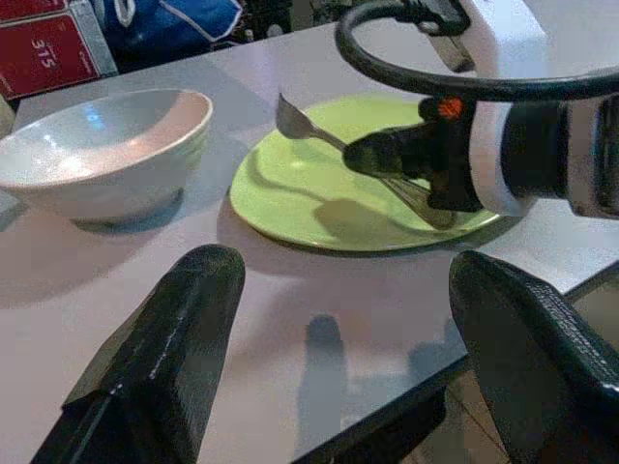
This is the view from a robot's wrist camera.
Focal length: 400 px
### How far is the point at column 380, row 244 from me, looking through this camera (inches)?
9.2 in

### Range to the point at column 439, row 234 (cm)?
23.3 cm

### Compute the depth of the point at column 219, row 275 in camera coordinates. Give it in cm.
8.4 cm

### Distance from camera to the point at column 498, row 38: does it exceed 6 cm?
yes

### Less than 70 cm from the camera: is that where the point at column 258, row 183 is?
yes

